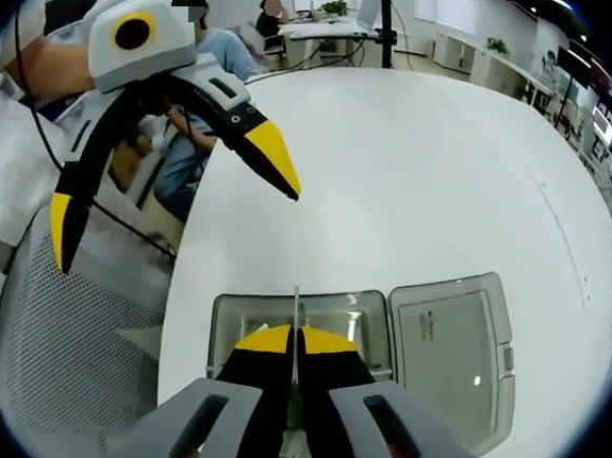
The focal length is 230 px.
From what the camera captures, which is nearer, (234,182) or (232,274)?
(232,274)

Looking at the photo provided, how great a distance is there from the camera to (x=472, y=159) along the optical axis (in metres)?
0.27

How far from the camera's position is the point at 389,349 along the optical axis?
0.400 feet

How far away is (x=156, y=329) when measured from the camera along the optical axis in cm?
18.3

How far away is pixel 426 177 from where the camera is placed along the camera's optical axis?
0.25m

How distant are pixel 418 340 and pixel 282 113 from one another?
392 millimetres

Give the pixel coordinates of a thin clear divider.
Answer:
(295, 300)

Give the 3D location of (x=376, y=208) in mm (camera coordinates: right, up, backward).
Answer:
(75, 21, -231)

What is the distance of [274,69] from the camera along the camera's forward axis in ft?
8.47

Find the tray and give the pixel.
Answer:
(240,327)

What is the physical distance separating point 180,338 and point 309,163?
249mm

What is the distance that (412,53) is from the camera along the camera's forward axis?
3224 mm

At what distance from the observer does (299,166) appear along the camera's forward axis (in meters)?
0.28

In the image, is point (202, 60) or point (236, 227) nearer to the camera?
point (202, 60)

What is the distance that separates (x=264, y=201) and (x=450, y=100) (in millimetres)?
504

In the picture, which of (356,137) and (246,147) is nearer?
(246,147)

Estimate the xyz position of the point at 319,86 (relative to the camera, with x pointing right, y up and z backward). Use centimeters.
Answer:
(3.4, 31.9, -43.3)

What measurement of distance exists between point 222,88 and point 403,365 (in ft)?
0.72

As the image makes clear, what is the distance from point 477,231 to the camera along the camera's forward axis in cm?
20.3
